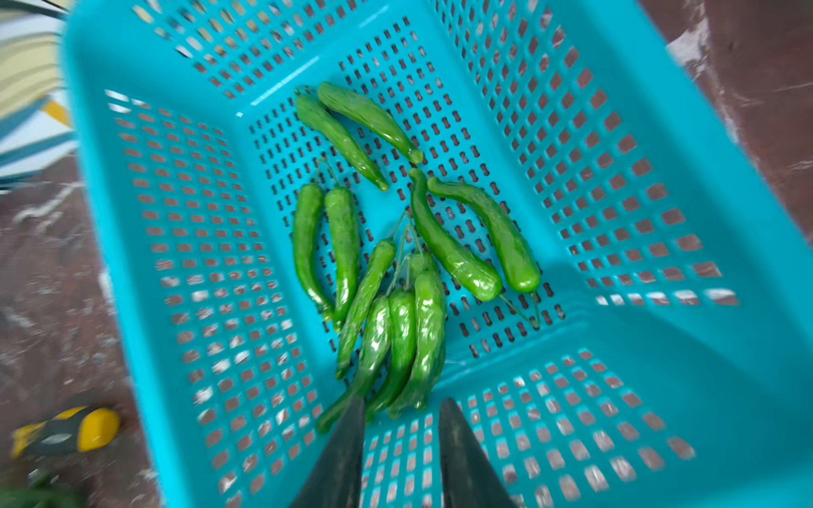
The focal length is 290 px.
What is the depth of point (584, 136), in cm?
13.1
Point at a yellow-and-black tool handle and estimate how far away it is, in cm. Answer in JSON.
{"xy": [83, 429], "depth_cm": 25.9}
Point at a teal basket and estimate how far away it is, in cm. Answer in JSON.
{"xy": [650, 403], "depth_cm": 12.4}
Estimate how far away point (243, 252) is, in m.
0.221
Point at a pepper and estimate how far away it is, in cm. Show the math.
Pixel: (348, 103)
Endpoints: (320, 85), (421, 150)
Span in pixels = √((421 - 320)² + (150 - 85)²) = 120 px
Actual span ≈ 9.0 cm
Depth = focal length × actual span / span in pixels = 290 × 9.0 / 120 = 21.8 cm
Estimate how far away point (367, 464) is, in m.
0.175
